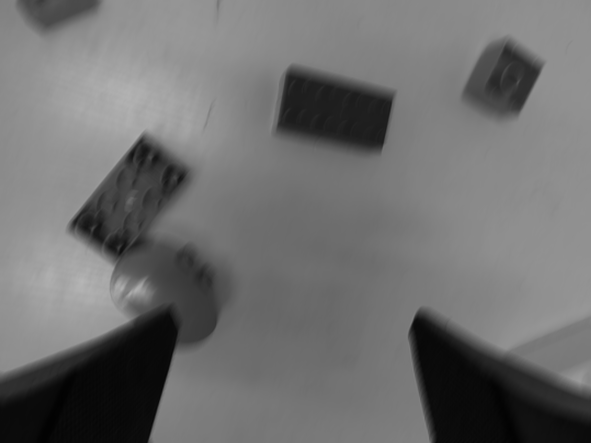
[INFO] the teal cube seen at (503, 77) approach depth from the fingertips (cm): 16.7
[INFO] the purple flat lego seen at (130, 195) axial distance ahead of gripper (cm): 8.9
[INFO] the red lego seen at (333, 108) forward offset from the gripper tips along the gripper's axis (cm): 13.6
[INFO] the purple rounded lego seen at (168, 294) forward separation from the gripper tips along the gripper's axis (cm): 5.2
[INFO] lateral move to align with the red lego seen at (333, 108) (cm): right by 1.8
